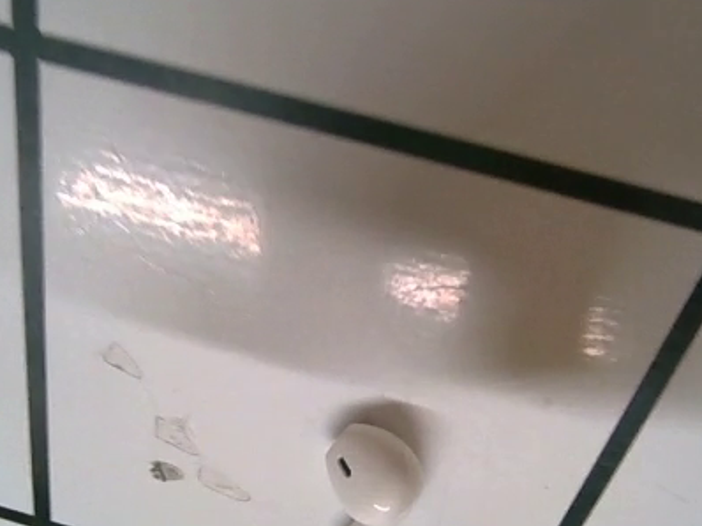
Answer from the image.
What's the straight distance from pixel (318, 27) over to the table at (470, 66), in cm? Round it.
~2 centimeters
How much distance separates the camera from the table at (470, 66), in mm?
~90 millimeters
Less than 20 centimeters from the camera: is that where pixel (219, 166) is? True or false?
true
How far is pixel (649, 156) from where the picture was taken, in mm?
~91 millimeters
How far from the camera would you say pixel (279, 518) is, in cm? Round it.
~13 centimeters
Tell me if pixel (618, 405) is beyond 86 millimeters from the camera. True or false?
true
